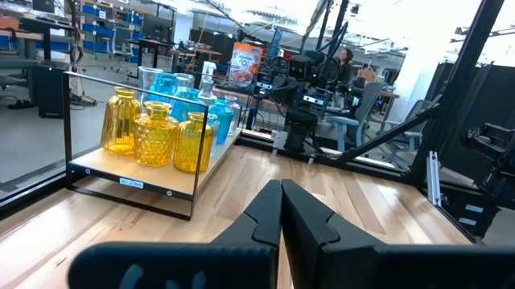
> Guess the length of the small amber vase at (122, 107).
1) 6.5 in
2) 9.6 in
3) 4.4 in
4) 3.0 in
3)
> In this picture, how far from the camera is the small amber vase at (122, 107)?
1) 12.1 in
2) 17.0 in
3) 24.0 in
2)
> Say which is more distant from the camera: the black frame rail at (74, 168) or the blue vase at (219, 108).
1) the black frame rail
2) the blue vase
2)
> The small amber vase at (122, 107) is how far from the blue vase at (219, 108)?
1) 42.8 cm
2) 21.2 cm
2)
